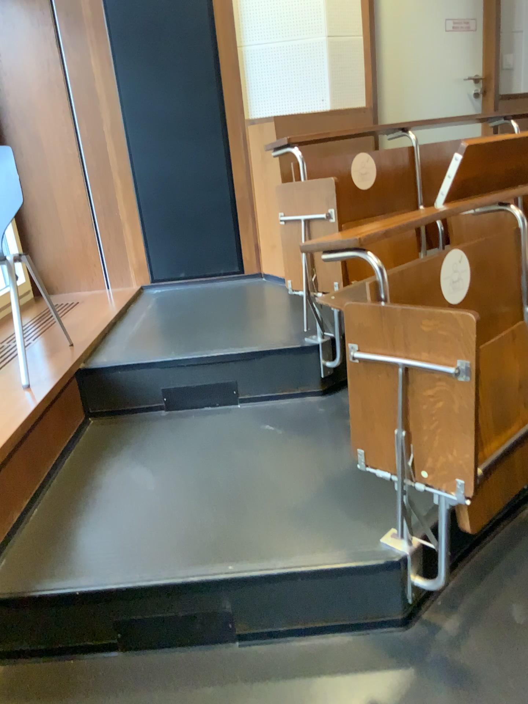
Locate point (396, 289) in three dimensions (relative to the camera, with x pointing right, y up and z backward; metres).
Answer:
(0.32, 0.13, -1.41)

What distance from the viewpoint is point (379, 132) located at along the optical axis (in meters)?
3.39

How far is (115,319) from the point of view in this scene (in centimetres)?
292

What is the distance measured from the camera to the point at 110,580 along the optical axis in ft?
4.74

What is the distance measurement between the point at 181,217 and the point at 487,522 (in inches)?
93.9

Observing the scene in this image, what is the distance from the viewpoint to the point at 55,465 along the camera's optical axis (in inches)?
79.2

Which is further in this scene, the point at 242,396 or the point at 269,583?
the point at 242,396

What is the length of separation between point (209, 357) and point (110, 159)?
159cm

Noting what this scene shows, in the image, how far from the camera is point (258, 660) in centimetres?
144

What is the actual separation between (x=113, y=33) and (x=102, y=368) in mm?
1894

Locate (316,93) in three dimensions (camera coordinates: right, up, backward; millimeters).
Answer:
(295, 1383, -3217)

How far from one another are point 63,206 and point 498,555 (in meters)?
2.87

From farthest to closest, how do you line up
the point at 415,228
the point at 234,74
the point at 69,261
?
the point at 69,261 → the point at 234,74 → the point at 415,228

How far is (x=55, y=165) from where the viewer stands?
330 cm

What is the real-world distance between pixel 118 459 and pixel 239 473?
1.51 feet

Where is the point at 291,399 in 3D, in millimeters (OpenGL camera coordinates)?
(116, -219, -2348)

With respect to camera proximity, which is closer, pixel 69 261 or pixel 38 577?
pixel 38 577

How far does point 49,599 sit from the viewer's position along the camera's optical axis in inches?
58.1

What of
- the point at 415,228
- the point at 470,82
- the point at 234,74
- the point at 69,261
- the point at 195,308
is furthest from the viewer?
the point at 470,82

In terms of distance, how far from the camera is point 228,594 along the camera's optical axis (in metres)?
1.48

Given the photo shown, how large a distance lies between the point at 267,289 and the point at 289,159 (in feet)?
3.56

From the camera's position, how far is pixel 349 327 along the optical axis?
131 centimetres

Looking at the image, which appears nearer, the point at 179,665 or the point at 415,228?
the point at 179,665
